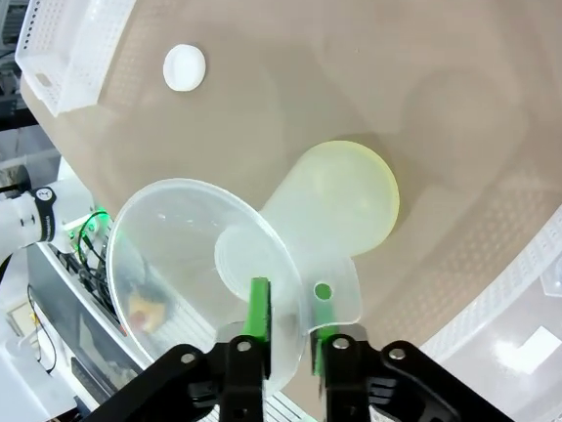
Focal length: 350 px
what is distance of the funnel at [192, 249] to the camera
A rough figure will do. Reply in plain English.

Estimated at 0.17 metres.

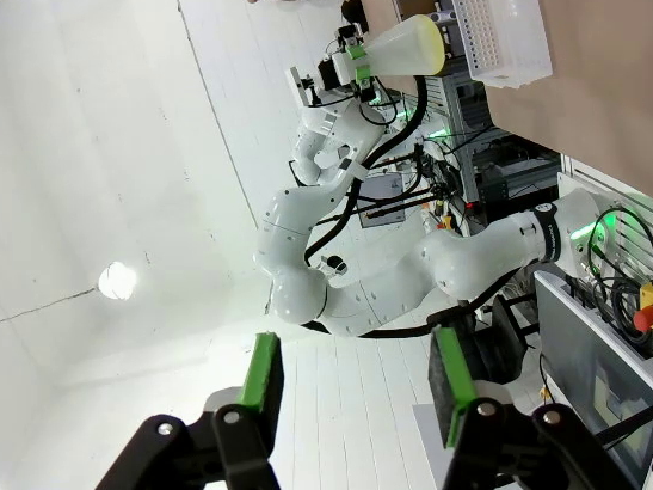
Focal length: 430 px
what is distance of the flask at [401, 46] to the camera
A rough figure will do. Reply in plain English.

Estimated at 0.65 metres.

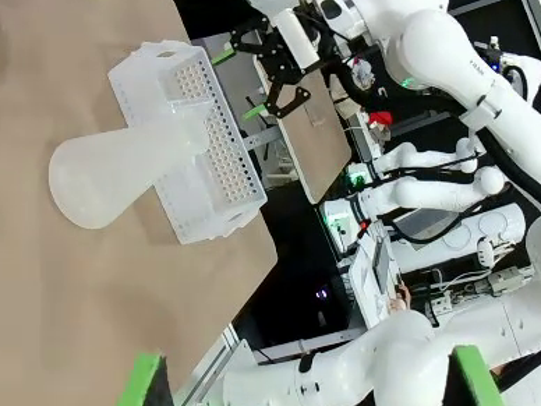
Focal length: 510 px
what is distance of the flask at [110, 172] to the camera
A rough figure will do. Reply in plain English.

Estimated at 0.49 metres.

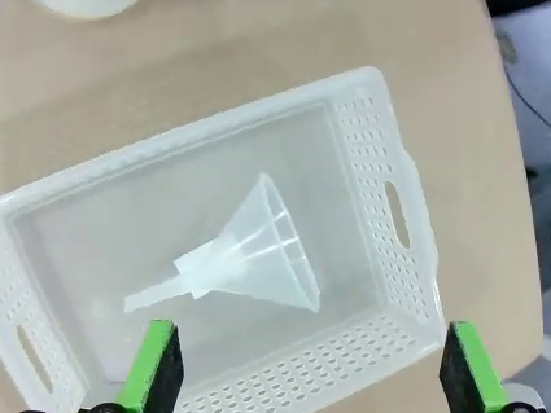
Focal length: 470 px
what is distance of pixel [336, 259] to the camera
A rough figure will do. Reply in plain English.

Estimated at 0.38 metres.

